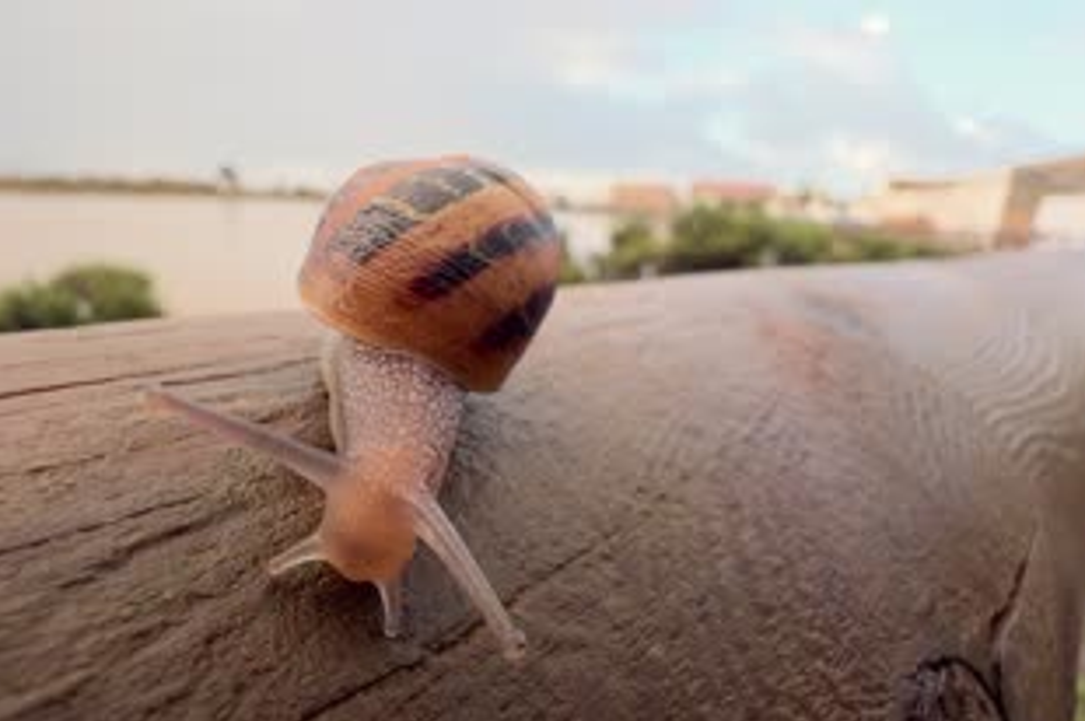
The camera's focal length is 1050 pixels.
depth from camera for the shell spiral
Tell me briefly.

Roughly 110 millimeters.

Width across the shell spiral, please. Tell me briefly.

Around 26 millimeters, I'd say.

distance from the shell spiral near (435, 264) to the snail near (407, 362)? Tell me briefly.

Around 11 millimeters, point to point.

